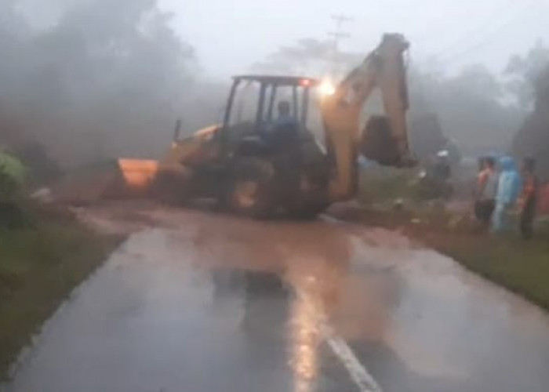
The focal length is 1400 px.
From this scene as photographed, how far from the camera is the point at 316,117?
1502 inches

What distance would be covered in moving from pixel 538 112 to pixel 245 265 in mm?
29773

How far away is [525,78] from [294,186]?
168 ft

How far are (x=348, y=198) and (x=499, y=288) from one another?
12.6 meters

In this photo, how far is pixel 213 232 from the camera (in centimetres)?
2588

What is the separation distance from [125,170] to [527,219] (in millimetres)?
13060

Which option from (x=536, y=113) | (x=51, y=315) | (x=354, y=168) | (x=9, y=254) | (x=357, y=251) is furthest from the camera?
(x=536, y=113)

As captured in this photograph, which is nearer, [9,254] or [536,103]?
[9,254]

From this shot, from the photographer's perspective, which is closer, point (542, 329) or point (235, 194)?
point (542, 329)

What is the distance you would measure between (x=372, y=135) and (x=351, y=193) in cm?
137

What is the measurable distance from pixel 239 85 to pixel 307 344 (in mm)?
19690

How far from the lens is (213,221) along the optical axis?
28734mm

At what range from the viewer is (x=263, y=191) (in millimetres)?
30547

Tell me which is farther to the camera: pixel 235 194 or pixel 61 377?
pixel 235 194

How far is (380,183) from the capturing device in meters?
38.8

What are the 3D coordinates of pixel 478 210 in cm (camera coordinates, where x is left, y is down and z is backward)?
(-380, 27, -2619)

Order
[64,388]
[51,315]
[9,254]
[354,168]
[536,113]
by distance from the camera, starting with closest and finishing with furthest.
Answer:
[64,388] < [51,315] < [9,254] < [354,168] < [536,113]

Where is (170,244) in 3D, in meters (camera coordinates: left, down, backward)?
(1.72, 0.80, -23.16)

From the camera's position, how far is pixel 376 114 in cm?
3216

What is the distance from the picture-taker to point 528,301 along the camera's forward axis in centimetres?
1720

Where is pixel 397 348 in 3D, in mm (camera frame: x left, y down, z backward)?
(-1178, 1464, -13453)

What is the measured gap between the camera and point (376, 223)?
1156 inches

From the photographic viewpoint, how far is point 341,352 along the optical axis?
13.0 meters
